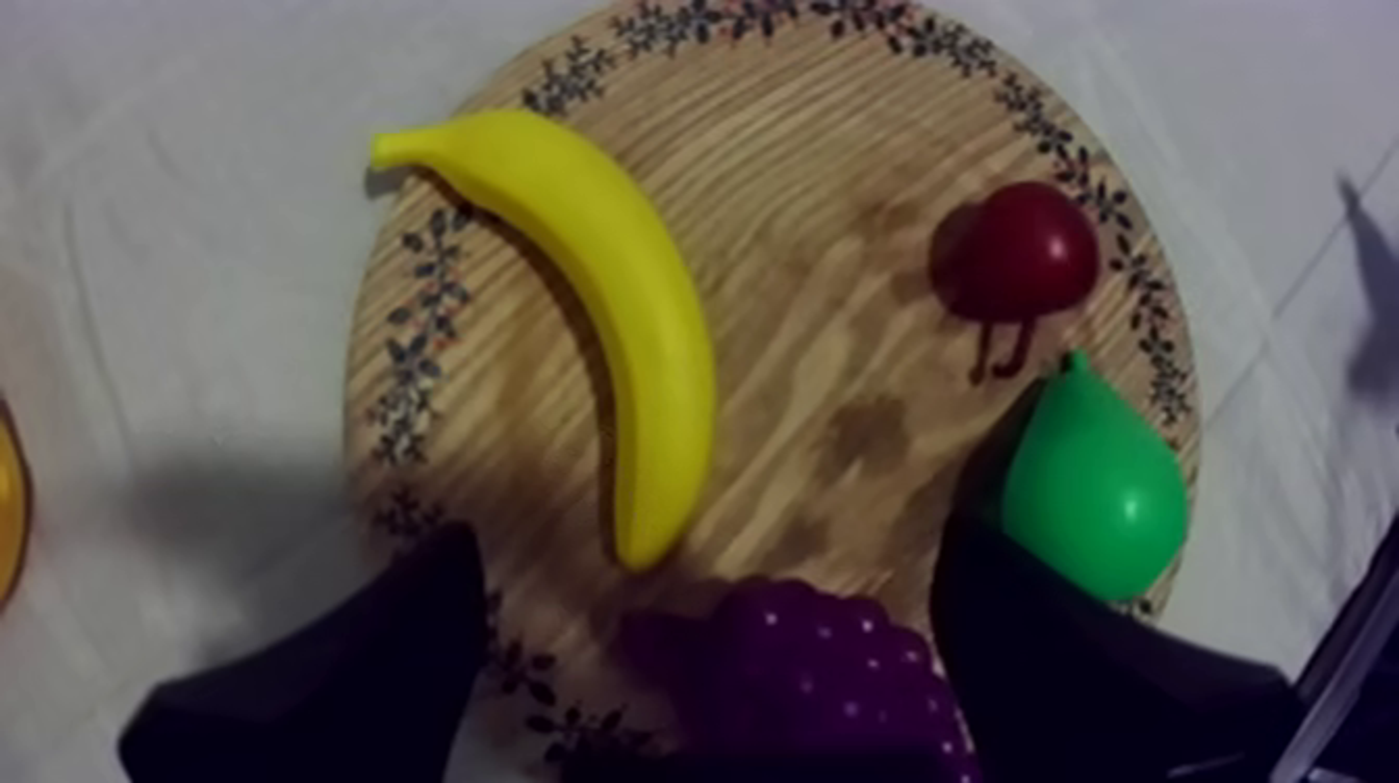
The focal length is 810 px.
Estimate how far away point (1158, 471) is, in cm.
23.1
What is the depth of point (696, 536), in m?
0.260
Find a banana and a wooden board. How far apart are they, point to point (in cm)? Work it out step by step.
Banana: pixel (521, 167), depth ~ 21.9 cm
Wooden board: pixel (808, 121), depth ~ 27.8 cm
Gap across the image ~ 9.7 cm
Depth gap = 27.8 - 21.9 = 5.9 cm
Straight-line distance = sqrt(gap across the image**2 + depth gap**2) = sqrt(9.7**2 + 5.9**2) = 11.4 cm
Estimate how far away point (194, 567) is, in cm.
22.8
